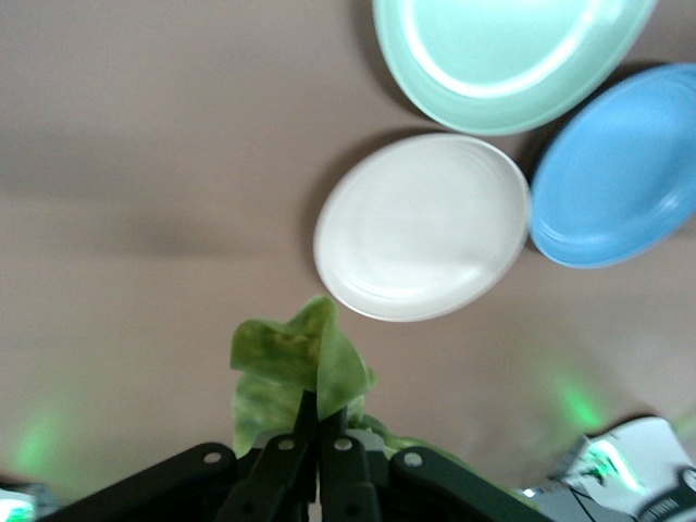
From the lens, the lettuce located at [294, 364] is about 5.6 in away.
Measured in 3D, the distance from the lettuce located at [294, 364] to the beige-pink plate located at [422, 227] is 10.8 in.
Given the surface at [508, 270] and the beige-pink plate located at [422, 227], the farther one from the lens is the surface at [508, 270].
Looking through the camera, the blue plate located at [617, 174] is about 15.7 in away.
